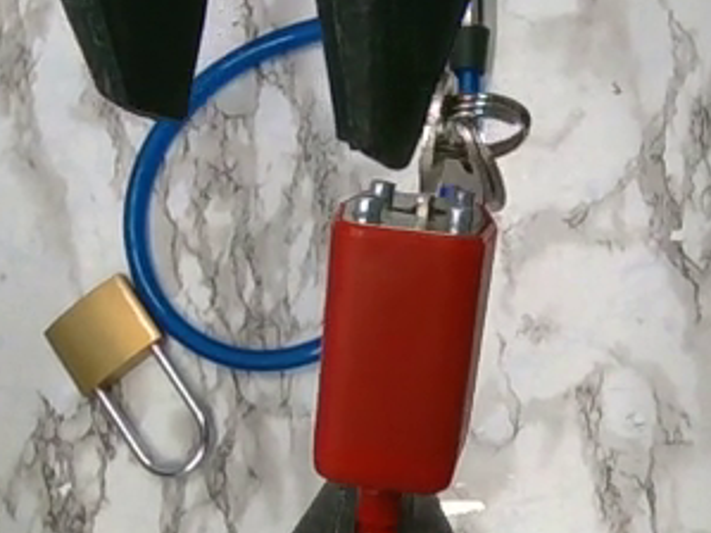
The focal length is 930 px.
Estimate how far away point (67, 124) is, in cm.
54.3
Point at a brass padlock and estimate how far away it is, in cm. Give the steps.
Position in the image: (108, 331)
Opposite edges: (81, 299), (189, 470)
Size in pixels = √((189 − 81)² + (470 − 299)²) = 202 px
Actual size ≈ 11.1 cm
Depth = focal length × actual size ÷ size in pixels = 930 × 11.1 ÷ 202 = 51.1 cm
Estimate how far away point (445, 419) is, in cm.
10.7
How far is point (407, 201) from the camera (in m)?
0.104
